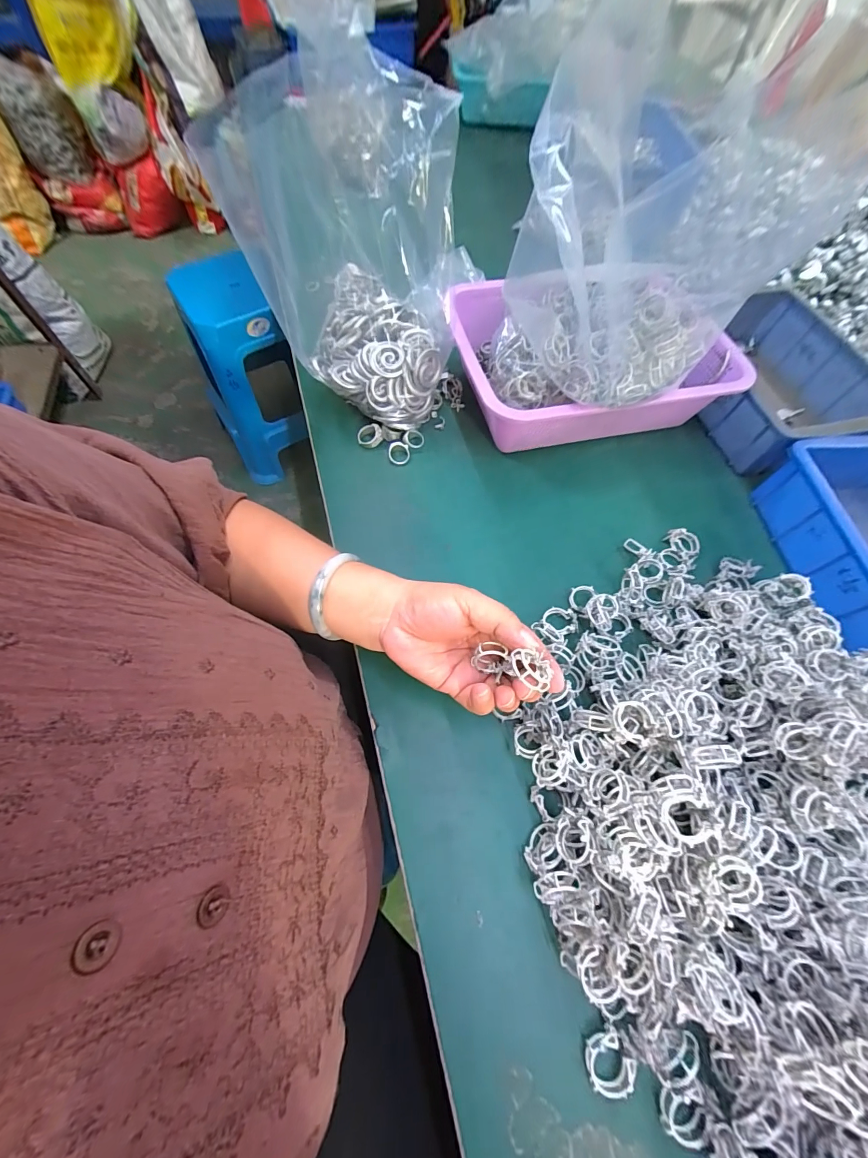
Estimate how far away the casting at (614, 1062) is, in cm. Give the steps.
Edge pixels: (611, 1025), (611, 1100)
Physical size ≈ 4.4 cm
Size in the image = 1100 - 1025 = 75 px
Focal length ≈ 380 px
Distance = focal length · physical size / size in the image = 380 · 4.4 / 75 = 22.3 cm
